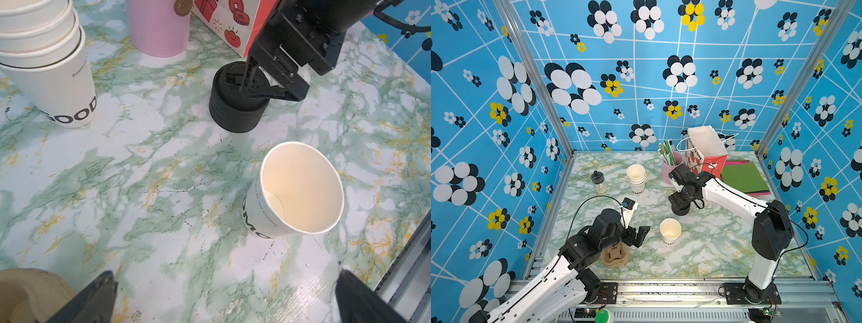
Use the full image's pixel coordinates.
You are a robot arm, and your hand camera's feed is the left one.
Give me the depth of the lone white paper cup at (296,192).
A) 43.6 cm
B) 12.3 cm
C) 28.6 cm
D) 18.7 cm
C) 28.6 cm
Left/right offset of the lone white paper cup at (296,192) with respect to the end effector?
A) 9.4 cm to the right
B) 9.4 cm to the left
A) 9.4 cm to the right
